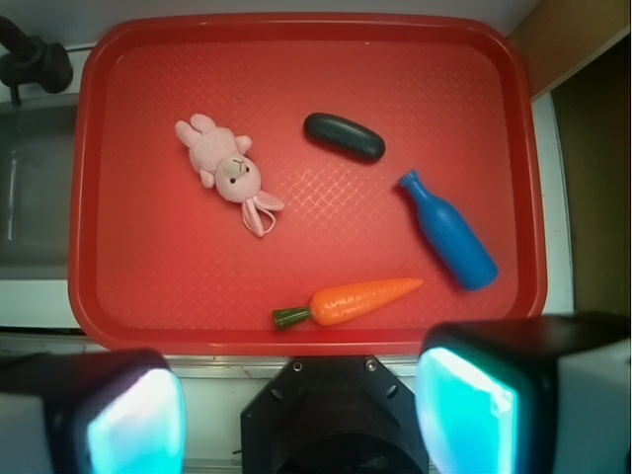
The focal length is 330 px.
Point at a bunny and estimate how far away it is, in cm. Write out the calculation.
Pixel: (222, 165)
Edge pixels: (201, 114), (263, 234)
Span in the image = √((263 − 201)² + (234 − 114)²) = 135 px
Actual span ≈ 10.6 cm
Distance = focal length × actual span ÷ span in the image = 330 × 10.6 ÷ 135 = 25.9 cm
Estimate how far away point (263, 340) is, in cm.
26.1
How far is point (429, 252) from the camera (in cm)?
27.6
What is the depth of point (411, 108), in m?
0.289
